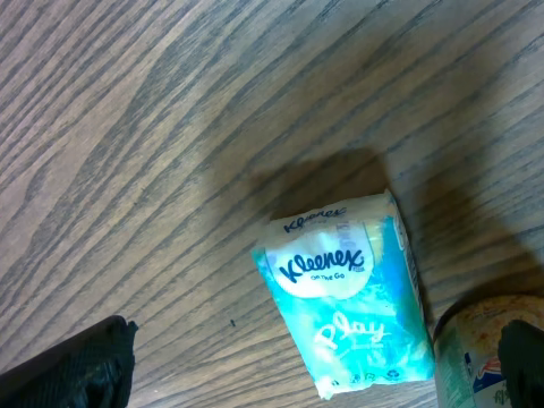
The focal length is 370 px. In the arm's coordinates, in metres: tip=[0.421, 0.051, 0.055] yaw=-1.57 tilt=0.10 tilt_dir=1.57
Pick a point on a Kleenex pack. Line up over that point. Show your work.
Kleenex pack: at (332, 256)
Going straight down, the gripper lands at: (335, 264)
Offset right in the image: about -0.001 m
Offset up in the image: about 0.003 m
Image right, in the arm's axes = (cos(yaw), sin(yaw)) = (cos(-1.57), sin(-1.57)) = (0.001, -1.000)
Image up, in the arm's axes = (-sin(yaw), cos(yaw)) = (1.000, 0.001)
Move = offset right * image right + offset up * image up = -0.001 * (0.001, -1.000) + 0.003 * (1.000, 0.001) = (0.003, 0.001) m
Goal = tip + move = (0.421, 0.051) + (0.003, 0.001) = (0.424, 0.052) m
Length of the move = sqrt(0.003^2 + 0.001^2) = 0.003 m
Lined up before the move (within 0.02 m)? 0.003 < 0.02, so yes
